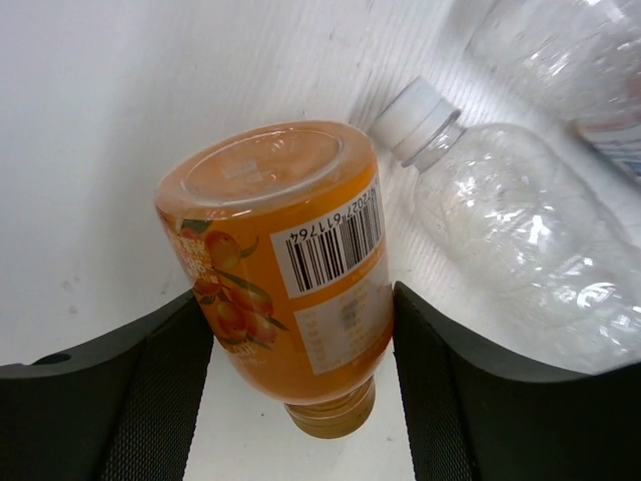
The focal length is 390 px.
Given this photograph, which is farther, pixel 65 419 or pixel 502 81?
pixel 502 81

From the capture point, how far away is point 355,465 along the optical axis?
24.7 centimetres

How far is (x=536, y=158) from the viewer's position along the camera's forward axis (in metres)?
0.197

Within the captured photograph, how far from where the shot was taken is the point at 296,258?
0.089m

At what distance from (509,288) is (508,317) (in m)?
0.017

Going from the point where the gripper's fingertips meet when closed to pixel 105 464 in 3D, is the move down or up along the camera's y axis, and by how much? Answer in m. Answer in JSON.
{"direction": "down", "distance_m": 0.026}

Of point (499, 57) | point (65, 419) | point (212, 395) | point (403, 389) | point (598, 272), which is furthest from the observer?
point (212, 395)

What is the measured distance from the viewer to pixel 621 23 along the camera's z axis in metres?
0.178

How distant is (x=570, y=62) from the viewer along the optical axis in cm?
18.6

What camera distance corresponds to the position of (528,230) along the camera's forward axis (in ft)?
0.678

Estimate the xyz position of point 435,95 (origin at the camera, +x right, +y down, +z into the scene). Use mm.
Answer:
(45, -59, 152)

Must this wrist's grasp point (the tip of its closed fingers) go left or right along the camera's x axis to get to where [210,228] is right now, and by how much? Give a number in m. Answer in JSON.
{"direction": "left", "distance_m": 0.018}

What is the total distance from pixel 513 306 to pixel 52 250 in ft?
0.862

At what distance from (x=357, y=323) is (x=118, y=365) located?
5.8cm

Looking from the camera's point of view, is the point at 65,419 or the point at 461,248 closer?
the point at 65,419

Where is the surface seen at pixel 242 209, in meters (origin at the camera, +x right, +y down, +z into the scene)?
(-0.017, -0.008, 0.085)

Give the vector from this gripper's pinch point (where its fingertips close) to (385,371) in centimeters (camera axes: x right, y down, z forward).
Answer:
(4.4, 5.7, 8.1)

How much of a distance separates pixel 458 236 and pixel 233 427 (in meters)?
0.178

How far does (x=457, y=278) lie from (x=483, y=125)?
3.16 inches

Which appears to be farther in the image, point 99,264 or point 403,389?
point 99,264

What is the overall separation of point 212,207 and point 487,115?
0.160 meters

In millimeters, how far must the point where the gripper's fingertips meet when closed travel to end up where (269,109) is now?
101

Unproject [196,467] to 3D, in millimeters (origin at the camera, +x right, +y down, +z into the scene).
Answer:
(-81, 144, 254)

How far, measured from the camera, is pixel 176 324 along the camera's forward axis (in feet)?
0.349

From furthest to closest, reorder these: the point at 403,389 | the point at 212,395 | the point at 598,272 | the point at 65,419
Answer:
the point at 212,395 > the point at 598,272 > the point at 403,389 > the point at 65,419

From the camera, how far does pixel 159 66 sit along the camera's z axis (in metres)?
0.196

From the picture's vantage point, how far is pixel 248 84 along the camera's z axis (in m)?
0.196
